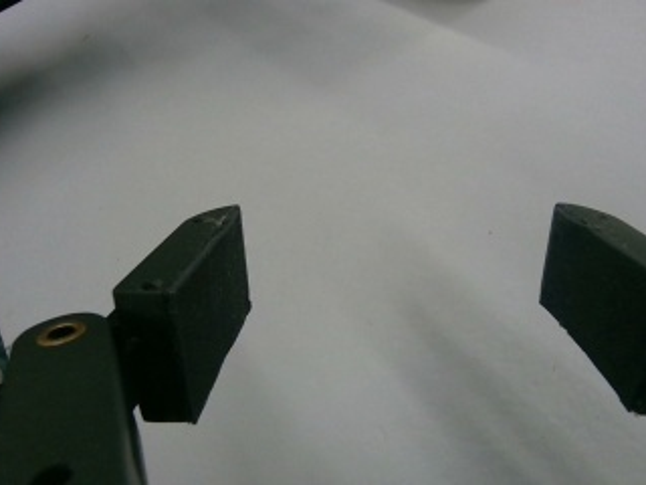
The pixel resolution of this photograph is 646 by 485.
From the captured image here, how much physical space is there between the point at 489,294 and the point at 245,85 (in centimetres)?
20.5

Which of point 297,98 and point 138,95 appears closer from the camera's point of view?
point 297,98

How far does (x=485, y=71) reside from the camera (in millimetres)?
230

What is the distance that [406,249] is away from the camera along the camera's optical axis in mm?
182

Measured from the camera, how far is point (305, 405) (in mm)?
159

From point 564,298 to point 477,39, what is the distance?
20.6 cm

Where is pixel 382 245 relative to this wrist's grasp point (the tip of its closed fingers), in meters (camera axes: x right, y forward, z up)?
(0.006, 0.076, 0.005)

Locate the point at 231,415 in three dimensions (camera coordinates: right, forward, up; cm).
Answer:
(-3.3, 16.6, -6.4)

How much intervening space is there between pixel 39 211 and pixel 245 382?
7.32 inches

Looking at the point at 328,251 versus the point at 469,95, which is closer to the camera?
the point at 328,251

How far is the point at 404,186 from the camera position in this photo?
20.1 cm

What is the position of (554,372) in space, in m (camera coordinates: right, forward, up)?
(0.076, 0.138, -0.043)

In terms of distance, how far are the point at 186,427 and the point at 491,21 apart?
26.5 cm

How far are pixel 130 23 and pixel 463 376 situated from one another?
15.48 inches

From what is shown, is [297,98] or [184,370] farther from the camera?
[297,98]

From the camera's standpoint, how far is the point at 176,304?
7.3cm

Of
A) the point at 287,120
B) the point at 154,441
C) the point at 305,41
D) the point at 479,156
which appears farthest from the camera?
the point at 305,41

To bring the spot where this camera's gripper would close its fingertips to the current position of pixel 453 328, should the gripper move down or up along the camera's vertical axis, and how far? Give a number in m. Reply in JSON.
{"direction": "down", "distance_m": 0.025}

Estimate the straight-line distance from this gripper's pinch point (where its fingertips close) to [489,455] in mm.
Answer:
71

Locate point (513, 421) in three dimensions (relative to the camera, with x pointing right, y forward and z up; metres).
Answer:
(0.061, 0.134, -0.057)

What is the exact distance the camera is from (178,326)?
74mm

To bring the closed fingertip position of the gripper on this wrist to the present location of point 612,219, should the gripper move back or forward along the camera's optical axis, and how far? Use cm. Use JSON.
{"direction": "back", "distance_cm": 2.5}

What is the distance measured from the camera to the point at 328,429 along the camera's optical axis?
0.498 feet

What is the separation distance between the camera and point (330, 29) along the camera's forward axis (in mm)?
295

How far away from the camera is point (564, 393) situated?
0.439 ft

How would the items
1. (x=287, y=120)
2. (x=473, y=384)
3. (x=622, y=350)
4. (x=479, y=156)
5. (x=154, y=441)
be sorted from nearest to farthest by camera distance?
(x=622, y=350), (x=473, y=384), (x=154, y=441), (x=479, y=156), (x=287, y=120)
